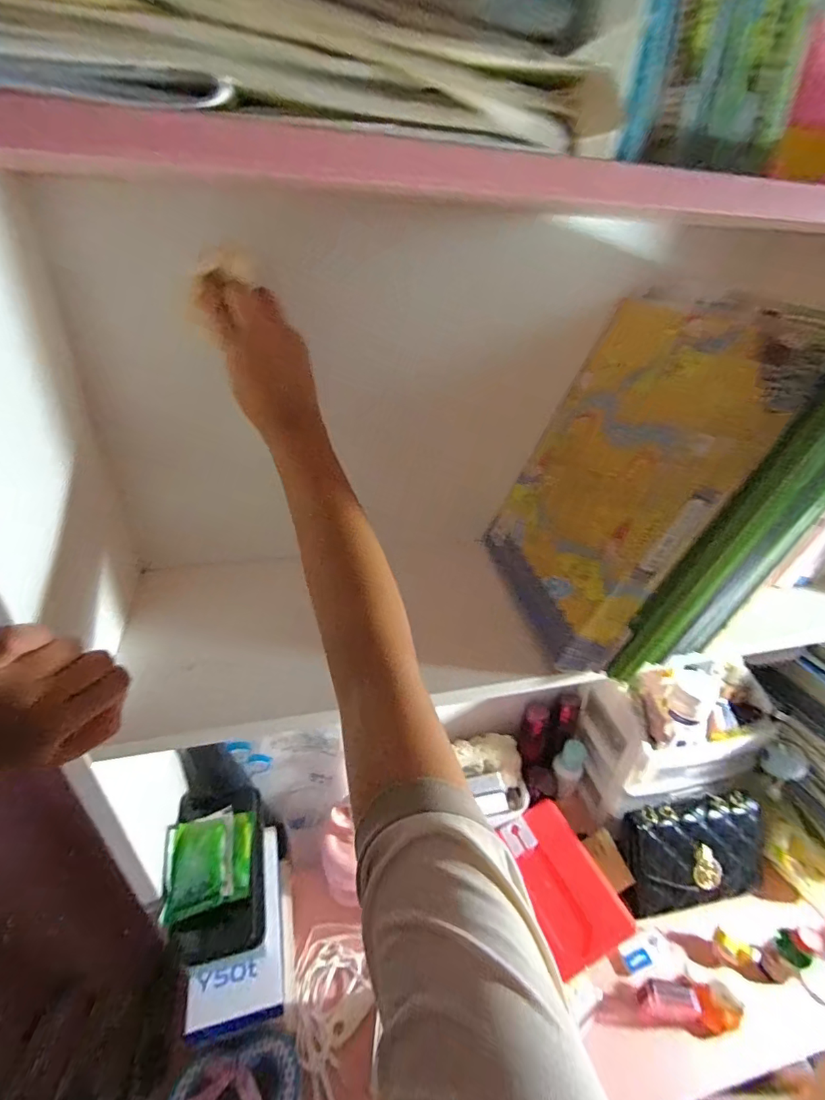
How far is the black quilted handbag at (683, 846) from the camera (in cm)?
72.3
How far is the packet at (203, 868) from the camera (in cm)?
51.1
